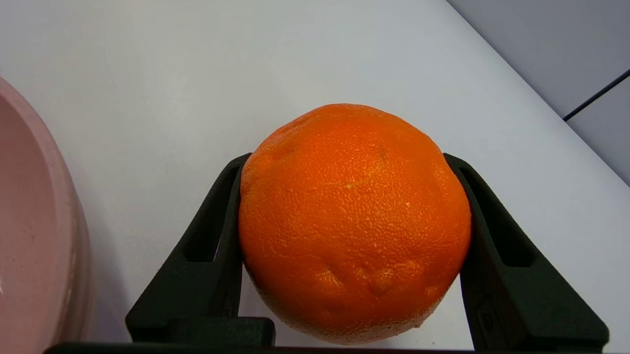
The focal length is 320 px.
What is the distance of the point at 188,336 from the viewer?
0.202 feet

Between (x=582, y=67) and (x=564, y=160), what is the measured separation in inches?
2.95

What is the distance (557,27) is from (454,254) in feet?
0.856

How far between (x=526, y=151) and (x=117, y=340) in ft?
0.857

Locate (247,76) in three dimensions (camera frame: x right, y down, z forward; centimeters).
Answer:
(-4.4, -6.7, 20.7)

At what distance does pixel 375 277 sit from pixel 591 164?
24.8 cm

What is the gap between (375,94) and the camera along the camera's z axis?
0.225m

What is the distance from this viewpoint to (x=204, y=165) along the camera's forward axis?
0.162 meters

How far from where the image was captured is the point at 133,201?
144 millimetres

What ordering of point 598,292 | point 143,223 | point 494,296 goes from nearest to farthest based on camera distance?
point 494,296
point 143,223
point 598,292

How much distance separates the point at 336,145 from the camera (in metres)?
0.083

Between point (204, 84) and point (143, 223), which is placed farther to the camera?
point (204, 84)

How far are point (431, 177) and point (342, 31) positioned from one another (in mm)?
214

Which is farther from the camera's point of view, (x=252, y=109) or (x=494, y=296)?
(x=252, y=109)

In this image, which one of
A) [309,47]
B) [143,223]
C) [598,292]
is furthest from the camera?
[309,47]

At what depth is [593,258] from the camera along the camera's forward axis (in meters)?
0.184

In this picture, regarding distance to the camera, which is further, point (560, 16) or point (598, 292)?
point (560, 16)

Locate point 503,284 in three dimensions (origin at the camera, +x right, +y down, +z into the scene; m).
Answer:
(0.044, 0.025, 0.074)

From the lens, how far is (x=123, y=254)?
0.130 meters

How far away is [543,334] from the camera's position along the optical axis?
64 millimetres

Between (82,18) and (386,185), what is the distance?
233 mm

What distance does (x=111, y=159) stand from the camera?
153 mm

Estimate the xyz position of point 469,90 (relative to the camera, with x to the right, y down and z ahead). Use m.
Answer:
(0.123, -0.071, 0.252)
